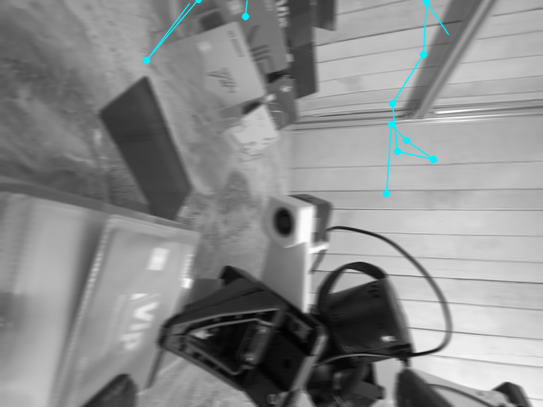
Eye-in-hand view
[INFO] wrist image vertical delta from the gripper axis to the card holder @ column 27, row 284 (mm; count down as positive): -29
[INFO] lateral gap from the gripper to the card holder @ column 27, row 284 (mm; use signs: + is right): -84
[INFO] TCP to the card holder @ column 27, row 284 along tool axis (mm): 18
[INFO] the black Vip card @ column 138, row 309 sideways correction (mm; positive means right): -63
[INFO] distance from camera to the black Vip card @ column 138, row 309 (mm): 137
